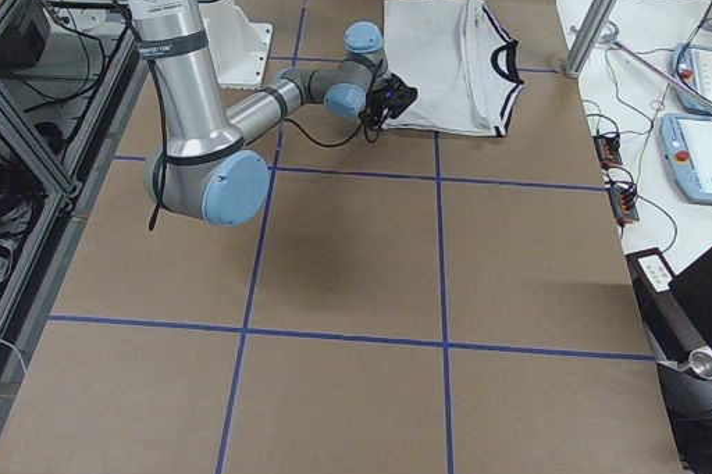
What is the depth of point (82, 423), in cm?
92.9
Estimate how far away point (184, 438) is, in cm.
91.3
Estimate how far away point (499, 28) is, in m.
1.564
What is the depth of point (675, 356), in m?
1.076
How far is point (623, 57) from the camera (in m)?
1.651
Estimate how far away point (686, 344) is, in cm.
105.3
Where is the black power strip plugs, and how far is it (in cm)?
(623, 199), 128.9 cm
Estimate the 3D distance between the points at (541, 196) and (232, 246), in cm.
72.7
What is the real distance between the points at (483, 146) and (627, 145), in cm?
46.1
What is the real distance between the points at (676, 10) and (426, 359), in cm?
160.7
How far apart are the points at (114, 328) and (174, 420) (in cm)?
22.9
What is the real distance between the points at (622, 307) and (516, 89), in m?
0.631
